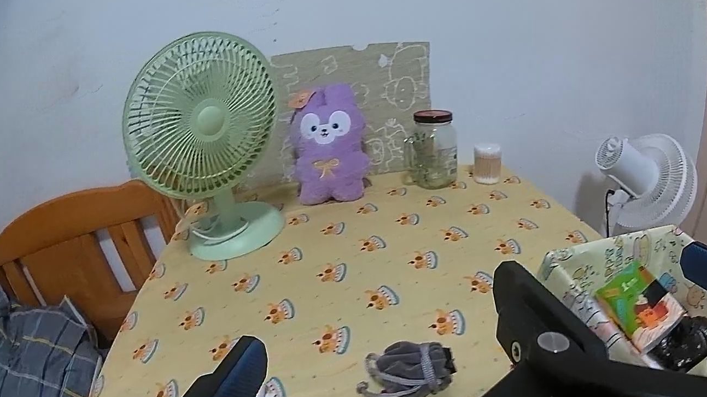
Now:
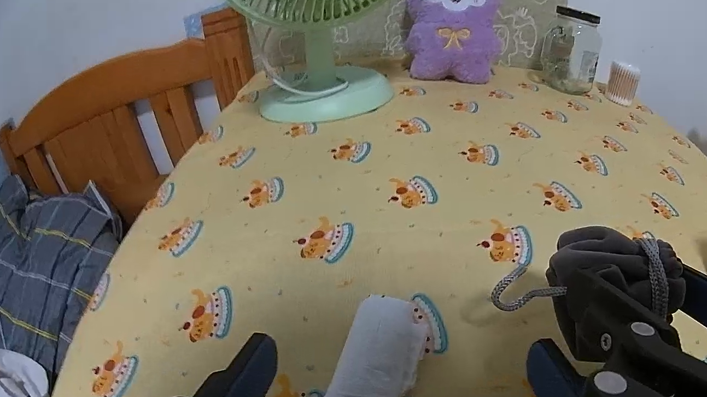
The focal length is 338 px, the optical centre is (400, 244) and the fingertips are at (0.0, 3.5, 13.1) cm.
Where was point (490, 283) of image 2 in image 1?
[315, 369]
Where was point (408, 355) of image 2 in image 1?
out of view
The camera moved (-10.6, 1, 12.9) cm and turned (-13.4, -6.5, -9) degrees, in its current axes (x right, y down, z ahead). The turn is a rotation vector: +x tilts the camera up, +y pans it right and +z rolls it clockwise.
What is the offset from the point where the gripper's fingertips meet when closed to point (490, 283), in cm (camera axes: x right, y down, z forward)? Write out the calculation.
In image 1: (315, 369)
Lens distortion: too large to triangulate
Depth by eye ≈ 18.8 cm
Right of the camera ≈ 5.2 cm
Down from the camera ≈ 2.2 cm
Offset = (right, down, depth) − fingertips = (5.2, 2.2, 18.8) − (0.0, 3.5, 13.1) = (5.2, -1.3, 5.7) cm
Between the fingers? no
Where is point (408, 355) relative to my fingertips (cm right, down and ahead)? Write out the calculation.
In image 1: out of view, so can't triangulate
Depth by eye ≈ 14.8 cm
Right of the camera = (x − centre x) × depth ÷ focal length = (408 − 400) × 14.8 ÷ 338 = 0.4 cm
Down from the camera = (y − centre y) × depth ÷ focal length = (355 − 244) × 14.8 ÷ 338 = 4.9 cm
Offset = (right, down, depth) − fingertips = (0.4, 4.9, 14.8) − (0.0, 3.5, 13.1) = (0.4, 1.4, 1.7) cm
Between the fingers? no
